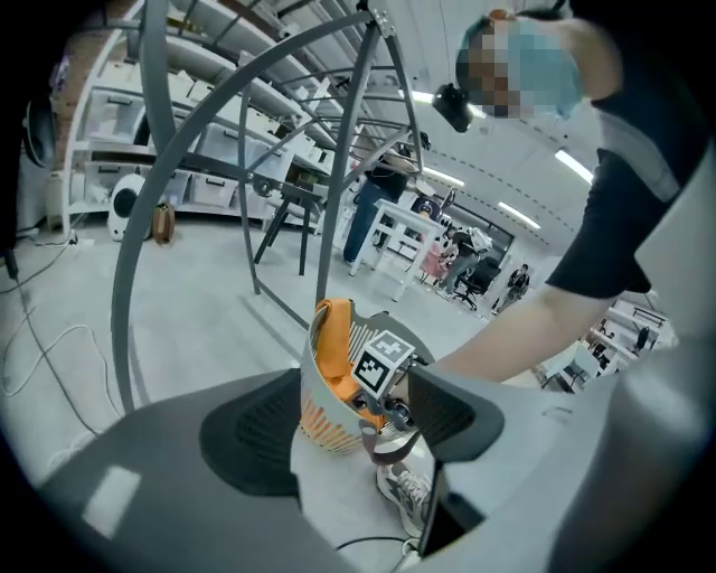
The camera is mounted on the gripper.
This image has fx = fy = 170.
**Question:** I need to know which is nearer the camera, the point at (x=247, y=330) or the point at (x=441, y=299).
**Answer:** the point at (x=247, y=330)

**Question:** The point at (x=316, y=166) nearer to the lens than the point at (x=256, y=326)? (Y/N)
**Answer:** N

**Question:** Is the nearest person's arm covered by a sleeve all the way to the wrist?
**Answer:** No, the forearm is bare.

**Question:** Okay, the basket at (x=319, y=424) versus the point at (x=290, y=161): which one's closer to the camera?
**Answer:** the basket at (x=319, y=424)

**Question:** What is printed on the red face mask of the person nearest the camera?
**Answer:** The mask is light blue, not red.

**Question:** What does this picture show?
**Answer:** A fisheye view from a gripper shows a masked person reaching toward a basket with an orange item in it, in a bright workshop with shelves, a metal frame and people in the background.

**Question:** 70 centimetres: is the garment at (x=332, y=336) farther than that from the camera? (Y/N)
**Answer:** N

